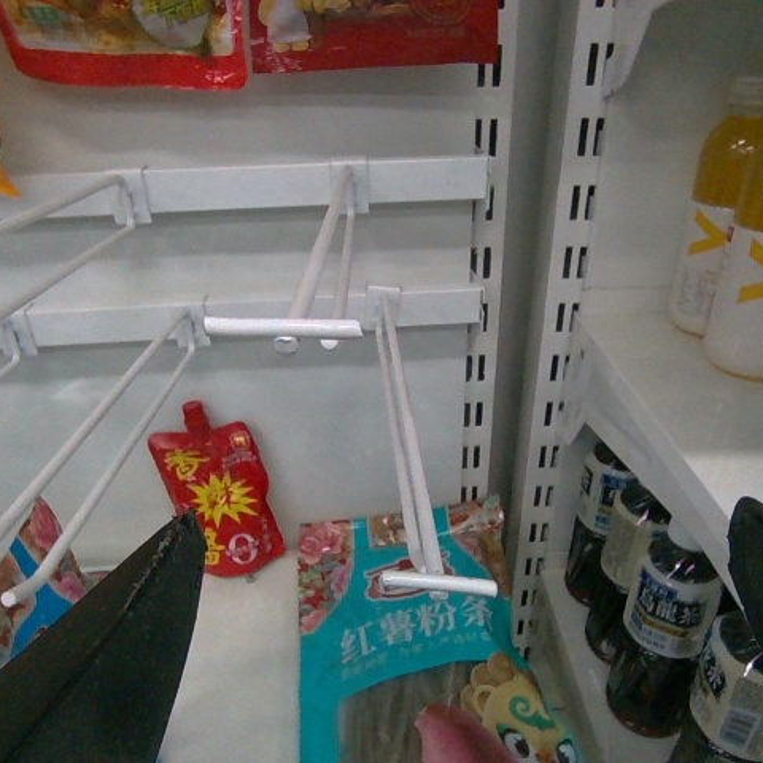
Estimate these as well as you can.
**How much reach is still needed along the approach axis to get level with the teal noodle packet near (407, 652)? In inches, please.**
Approx. 9.7 inches.

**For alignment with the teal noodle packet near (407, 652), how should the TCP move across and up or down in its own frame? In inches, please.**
Left 0.2 inches / down 13.6 inches.

